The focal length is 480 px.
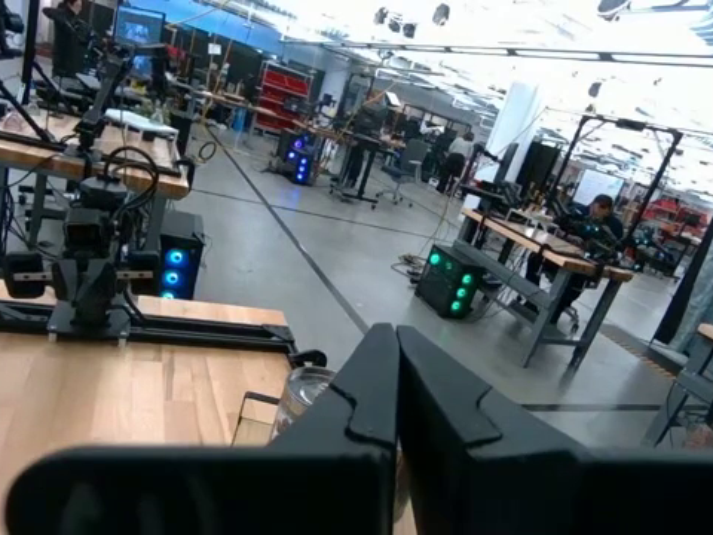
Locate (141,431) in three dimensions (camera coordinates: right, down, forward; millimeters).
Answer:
(-296, 226, 661)

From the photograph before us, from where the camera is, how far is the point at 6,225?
1848mm

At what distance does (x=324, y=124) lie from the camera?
18.880 feet

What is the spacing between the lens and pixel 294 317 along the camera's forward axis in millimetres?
3050

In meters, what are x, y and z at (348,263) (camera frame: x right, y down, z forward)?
(-0.073, -0.033, 4.311)

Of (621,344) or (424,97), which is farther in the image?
(424,97)

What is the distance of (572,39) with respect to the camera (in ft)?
15.827

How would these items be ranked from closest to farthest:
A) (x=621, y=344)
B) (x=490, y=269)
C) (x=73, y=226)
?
(x=73, y=226) < (x=490, y=269) < (x=621, y=344)

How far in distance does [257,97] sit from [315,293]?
3.023 m

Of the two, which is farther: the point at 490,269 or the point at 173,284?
the point at 490,269

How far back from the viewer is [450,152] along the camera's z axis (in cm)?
557.7

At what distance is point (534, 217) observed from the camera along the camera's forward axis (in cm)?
310.2

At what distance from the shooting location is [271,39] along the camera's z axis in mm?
5405

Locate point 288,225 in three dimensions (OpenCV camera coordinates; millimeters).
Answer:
(-673, -420, 4821)

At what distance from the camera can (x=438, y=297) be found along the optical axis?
3882 mm

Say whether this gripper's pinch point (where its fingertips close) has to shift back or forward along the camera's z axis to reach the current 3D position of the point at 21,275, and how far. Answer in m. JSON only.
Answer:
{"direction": "forward", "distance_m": 0.527}

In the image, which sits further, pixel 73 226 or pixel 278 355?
pixel 278 355

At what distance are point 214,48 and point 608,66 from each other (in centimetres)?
399.4

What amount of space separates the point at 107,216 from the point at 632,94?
18.183 ft

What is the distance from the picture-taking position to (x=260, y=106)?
5514mm

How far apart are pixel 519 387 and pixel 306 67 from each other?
4223 millimetres

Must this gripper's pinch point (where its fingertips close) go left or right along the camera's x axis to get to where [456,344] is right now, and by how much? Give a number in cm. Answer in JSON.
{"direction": "right", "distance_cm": 70.7}

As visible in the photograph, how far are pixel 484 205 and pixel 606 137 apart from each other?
4.511 ft

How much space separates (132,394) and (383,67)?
5703mm

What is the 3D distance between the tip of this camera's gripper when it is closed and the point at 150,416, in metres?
0.685

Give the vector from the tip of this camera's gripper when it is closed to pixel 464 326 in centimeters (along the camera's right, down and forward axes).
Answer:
(83.5, 44.3, 370.0)

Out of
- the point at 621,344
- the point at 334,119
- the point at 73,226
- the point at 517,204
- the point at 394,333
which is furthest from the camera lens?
the point at 334,119
